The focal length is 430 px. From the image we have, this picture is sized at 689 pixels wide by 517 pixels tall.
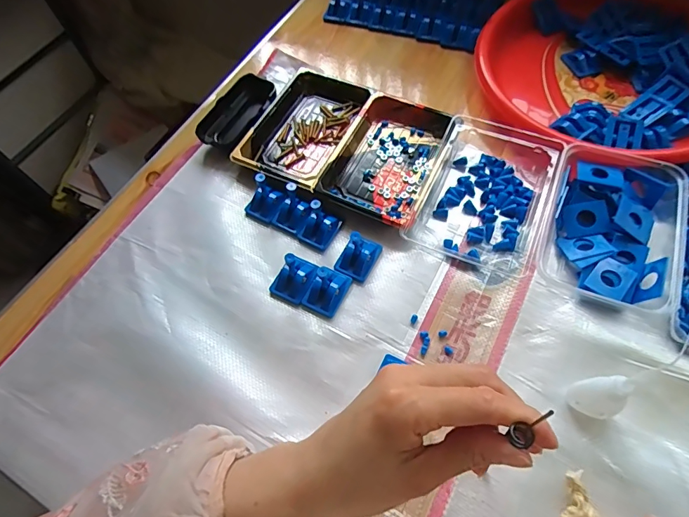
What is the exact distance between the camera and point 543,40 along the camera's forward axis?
55.9 cm

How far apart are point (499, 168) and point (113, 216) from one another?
1.402 ft

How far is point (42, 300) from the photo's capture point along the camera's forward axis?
16.99 inches

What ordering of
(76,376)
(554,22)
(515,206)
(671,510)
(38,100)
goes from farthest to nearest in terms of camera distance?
1. (38,100)
2. (554,22)
3. (515,206)
4. (76,376)
5. (671,510)

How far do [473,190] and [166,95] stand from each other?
96.0cm

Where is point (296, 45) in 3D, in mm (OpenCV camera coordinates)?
(-68, -300, 601)

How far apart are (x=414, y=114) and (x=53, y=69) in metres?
0.987

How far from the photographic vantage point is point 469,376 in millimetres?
227

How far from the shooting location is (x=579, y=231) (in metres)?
0.413

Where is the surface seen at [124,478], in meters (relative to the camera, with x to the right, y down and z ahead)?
(-0.139, 0.139, 0.272)

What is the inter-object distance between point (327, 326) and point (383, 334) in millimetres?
52

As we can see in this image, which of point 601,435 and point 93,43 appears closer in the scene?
point 601,435

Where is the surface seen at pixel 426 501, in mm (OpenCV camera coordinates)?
(62, 184, 320)

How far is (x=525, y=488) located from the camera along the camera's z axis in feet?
1.038

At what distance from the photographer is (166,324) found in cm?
40.4

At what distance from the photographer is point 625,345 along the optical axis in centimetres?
36.1

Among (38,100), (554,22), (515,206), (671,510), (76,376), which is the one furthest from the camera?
(38,100)

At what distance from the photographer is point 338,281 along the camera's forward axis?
15.99 inches

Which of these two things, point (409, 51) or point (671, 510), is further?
point (409, 51)

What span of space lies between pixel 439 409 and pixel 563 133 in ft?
1.245

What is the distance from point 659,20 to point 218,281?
635 millimetres

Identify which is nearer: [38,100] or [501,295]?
[501,295]

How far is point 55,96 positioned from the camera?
1064mm
